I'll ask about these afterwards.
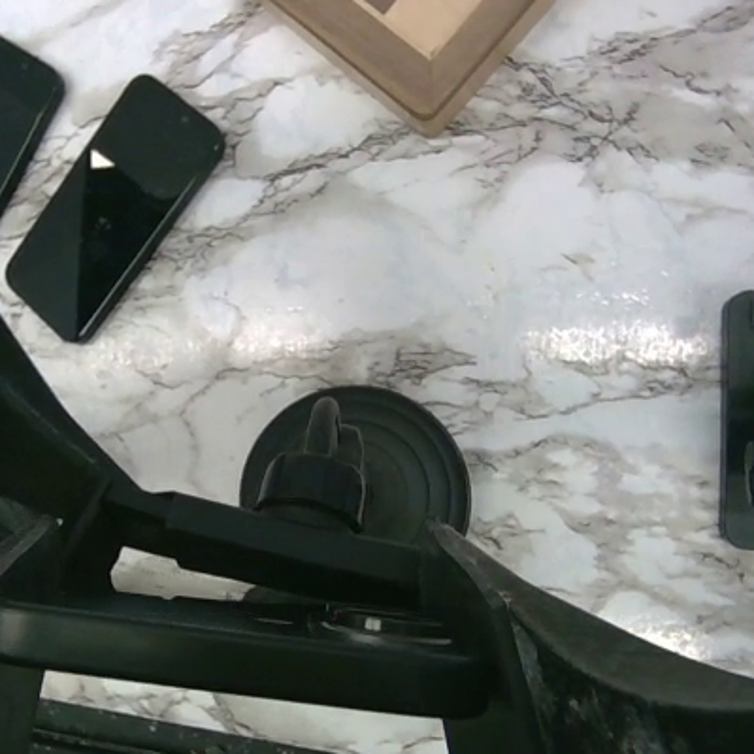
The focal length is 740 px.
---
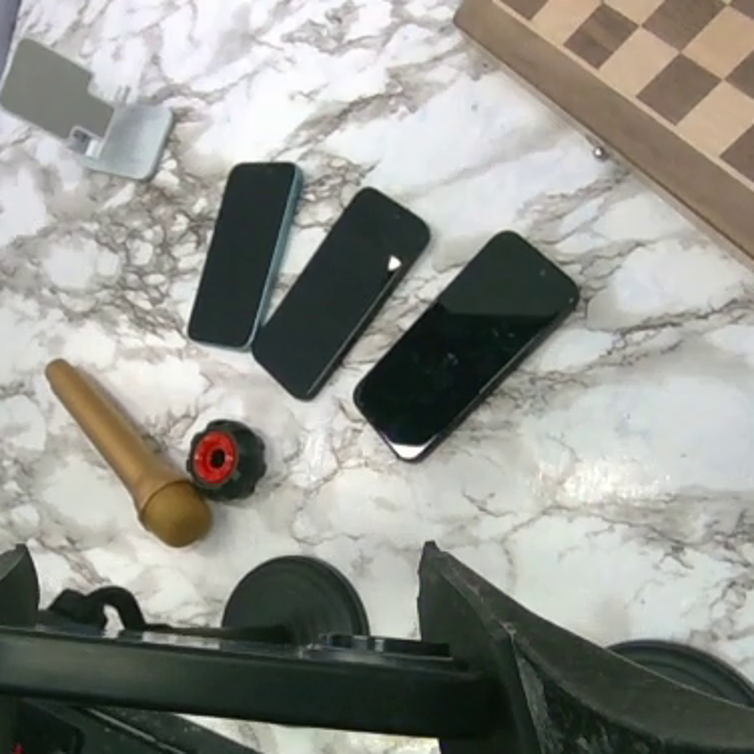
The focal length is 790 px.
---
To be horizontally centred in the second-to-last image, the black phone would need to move right.
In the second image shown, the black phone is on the right.
